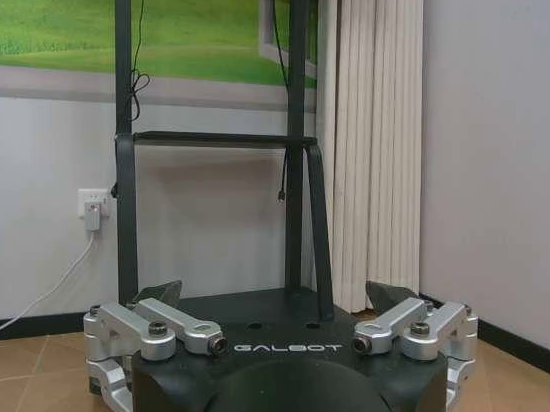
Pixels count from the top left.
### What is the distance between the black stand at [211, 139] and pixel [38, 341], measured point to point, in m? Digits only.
0.771

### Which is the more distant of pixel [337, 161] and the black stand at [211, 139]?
pixel [337, 161]

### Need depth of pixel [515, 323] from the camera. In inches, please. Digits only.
44.0

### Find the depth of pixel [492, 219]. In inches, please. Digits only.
46.0

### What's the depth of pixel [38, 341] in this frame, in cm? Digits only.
108.7

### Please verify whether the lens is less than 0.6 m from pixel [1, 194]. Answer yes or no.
no

